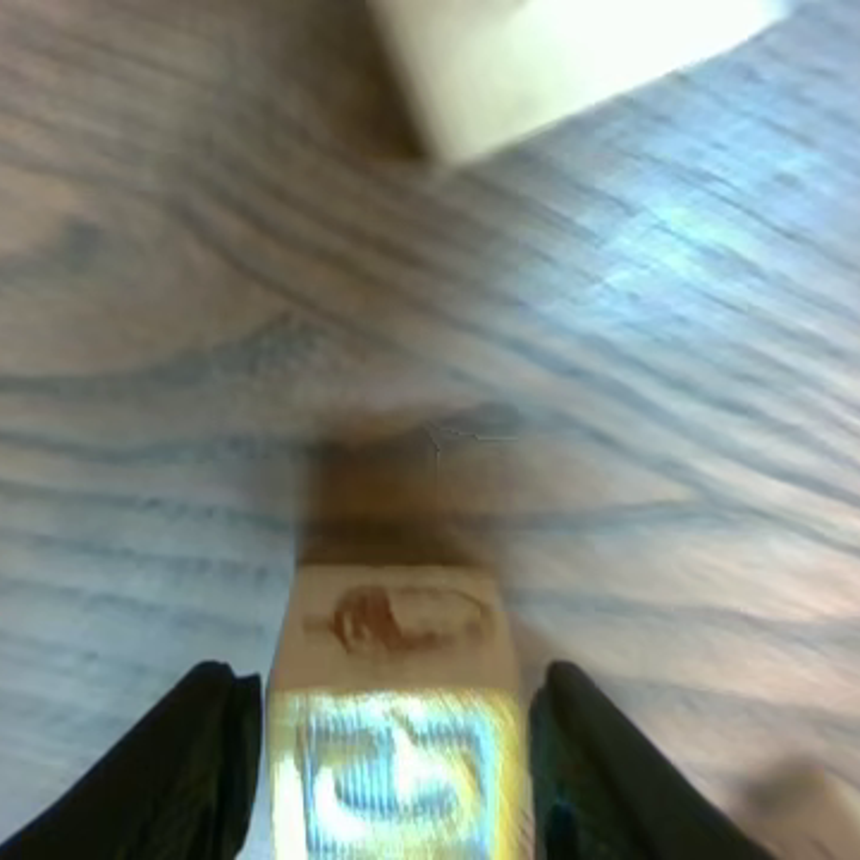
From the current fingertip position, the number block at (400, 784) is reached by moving 5 mm right, 3 mm down and 9 mm back.
